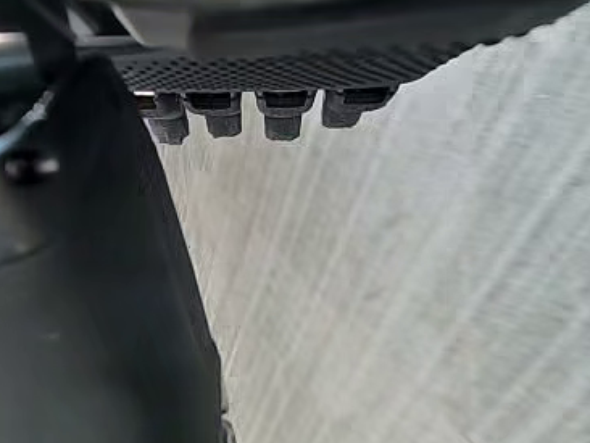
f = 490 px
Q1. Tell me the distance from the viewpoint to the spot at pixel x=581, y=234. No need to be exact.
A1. ~68cm

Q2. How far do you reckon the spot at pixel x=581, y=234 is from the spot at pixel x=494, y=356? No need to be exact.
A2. ~24cm

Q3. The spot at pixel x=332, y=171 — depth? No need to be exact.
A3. ~97cm

